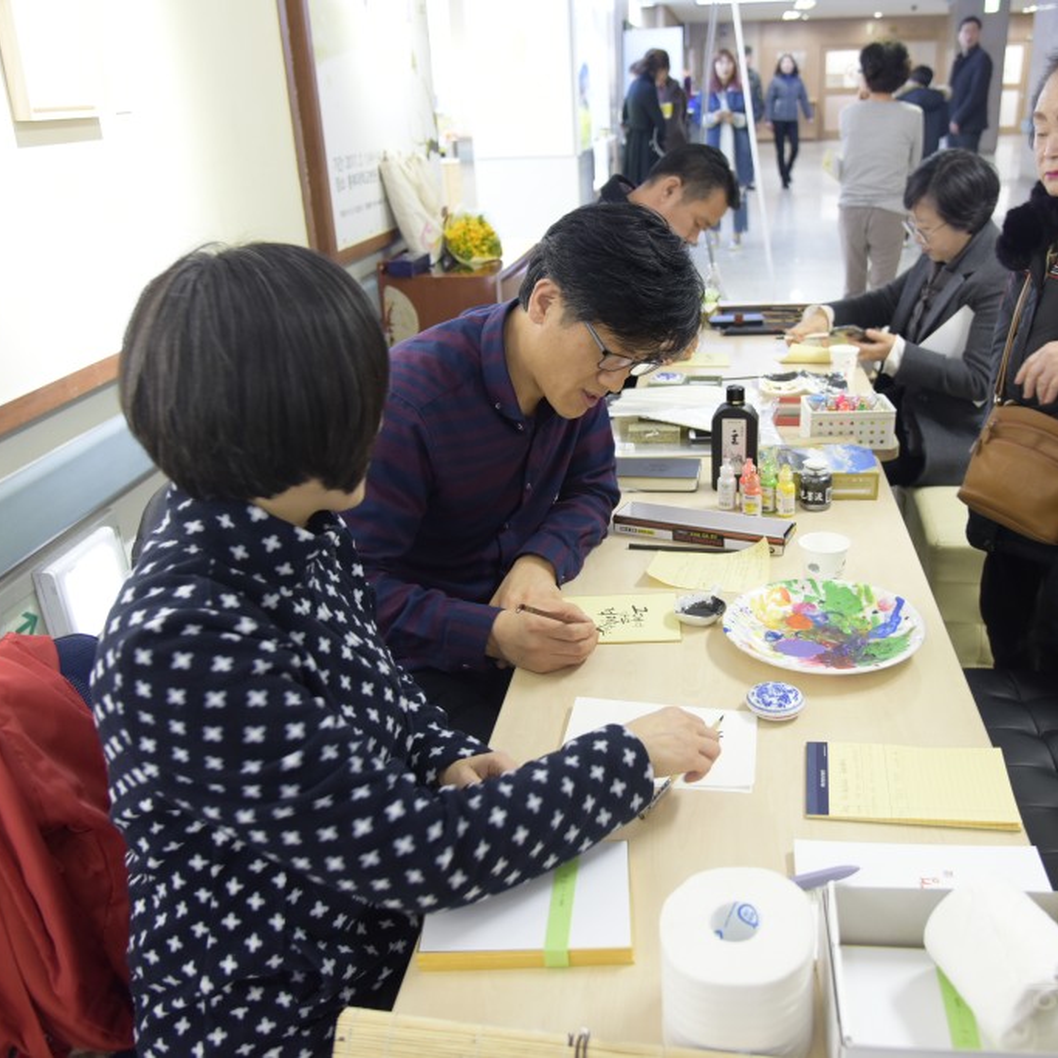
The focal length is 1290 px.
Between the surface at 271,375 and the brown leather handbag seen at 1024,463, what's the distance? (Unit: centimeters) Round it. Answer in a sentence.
The 3D distance between the surface at 271,375 and the brown leather handbag seen at 1024,463 comes to 130cm.

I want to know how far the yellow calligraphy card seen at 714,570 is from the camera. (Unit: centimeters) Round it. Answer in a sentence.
The distance between the lens and the yellow calligraphy card seen at 714,570 is 185cm.

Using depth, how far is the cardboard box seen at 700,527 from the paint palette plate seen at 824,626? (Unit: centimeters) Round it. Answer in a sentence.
A straight line from the cardboard box seen at 700,527 to the paint palette plate seen at 824,626 would be 35cm long.

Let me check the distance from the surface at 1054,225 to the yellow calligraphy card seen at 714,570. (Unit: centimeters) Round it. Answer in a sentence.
In the real scene, the surface at 1054,225 and the yellow calligraphy card seen at 714,570 are separated by 86cm, point to point.

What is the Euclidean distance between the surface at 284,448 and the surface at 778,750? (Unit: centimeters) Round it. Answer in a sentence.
From the surface at 284,448 to the surface at 778,750 it is 66cm.

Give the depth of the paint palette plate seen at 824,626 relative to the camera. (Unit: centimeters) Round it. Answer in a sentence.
Seen from the camera, the paint palette plate seen at 824,626 lies at a depth of 166cm.

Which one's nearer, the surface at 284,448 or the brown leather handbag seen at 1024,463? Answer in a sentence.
Between the surface at 284,448 and the brown leather handbag seen at 1024,463, the one more in the foreground is the surface at 284,448.

